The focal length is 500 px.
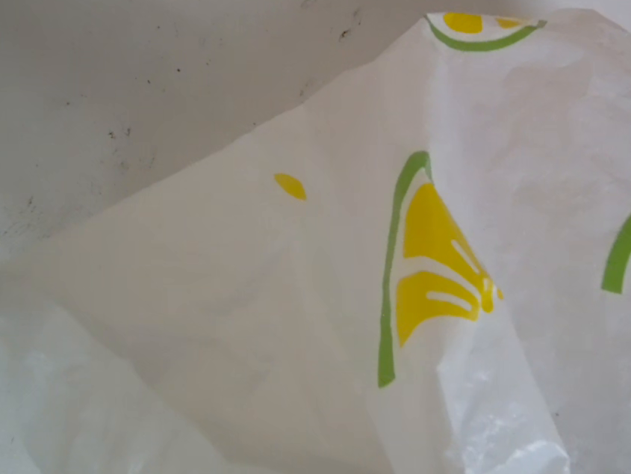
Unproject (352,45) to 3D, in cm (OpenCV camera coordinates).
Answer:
(2.3, -10.1, 28.0)

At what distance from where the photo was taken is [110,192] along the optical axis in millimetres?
237

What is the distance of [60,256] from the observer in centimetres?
22.8

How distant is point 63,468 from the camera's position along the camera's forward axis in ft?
0.733

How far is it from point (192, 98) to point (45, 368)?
0.409ft

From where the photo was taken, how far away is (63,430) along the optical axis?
22.3 centimetres

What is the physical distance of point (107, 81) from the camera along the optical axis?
23.9 centimetres

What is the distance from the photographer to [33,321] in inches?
8.80

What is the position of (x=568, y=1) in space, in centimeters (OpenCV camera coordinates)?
(18.7, -16.3, 34.1)

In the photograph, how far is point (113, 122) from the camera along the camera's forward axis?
0.239 m

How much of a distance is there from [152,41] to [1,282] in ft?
0.377

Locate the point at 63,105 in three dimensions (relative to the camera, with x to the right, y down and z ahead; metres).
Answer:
(-0.104, -0.052, 0.233)

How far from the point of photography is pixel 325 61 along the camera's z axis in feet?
0.899

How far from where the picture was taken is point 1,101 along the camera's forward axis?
0.741 ft
